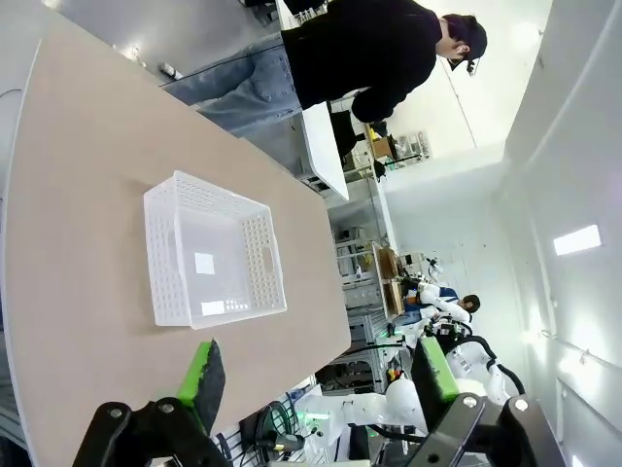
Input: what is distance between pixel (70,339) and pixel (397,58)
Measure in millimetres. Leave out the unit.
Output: 1138
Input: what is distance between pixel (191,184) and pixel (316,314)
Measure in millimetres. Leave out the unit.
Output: 605
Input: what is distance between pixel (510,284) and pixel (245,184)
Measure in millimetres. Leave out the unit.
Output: 4509
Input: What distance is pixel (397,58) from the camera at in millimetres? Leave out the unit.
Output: 1025
